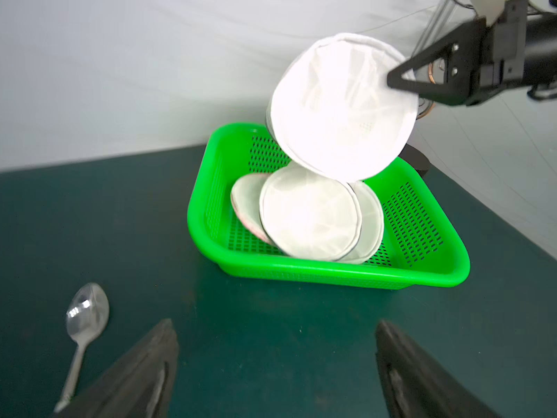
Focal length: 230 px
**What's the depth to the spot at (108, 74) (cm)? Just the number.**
34.4

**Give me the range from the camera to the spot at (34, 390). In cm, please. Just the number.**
21.3

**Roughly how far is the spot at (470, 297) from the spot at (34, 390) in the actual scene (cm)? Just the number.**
56.9

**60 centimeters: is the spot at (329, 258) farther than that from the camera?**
no

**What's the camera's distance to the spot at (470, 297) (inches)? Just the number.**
15.6

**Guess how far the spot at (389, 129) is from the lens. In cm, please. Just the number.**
26.1

